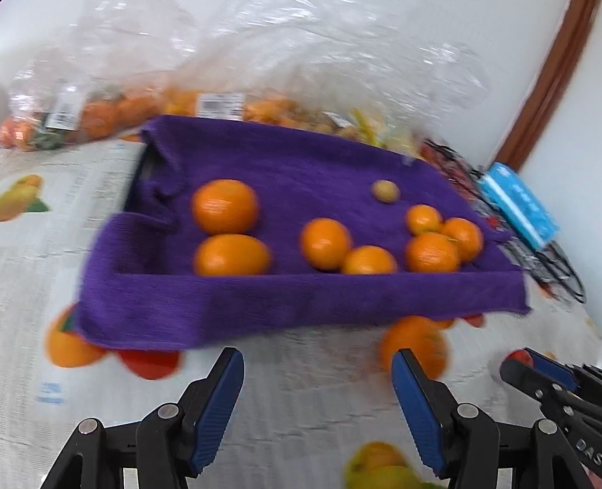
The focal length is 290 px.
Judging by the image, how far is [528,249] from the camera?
336 mm

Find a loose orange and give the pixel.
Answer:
(412, 345)

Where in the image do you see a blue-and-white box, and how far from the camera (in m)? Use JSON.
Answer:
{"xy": [522, 205], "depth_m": 0.364}

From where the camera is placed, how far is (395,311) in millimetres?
171

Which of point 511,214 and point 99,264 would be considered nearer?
point 99,264

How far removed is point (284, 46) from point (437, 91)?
0.531 ft

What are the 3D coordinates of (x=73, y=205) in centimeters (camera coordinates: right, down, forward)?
(-17.5, -3.6, 17.4)

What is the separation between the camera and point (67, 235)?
154 mm

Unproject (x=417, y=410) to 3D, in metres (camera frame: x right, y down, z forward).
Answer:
(0.036, 0.052, 0.076)

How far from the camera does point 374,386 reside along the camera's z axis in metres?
0.145

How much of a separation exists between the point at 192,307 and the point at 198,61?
0.791 ft

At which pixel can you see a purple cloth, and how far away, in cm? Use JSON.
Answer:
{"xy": [303, 291], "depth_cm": 13.9}

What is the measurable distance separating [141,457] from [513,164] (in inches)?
32.00

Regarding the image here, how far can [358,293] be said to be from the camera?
0.152 meters

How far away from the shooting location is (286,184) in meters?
0.263

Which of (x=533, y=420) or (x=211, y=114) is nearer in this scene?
(x=533, y=420)

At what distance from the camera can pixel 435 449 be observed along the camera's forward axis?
0.191 feet

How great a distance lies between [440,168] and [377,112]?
0.432ft

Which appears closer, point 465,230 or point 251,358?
point 251,358

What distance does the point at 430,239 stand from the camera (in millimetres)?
206
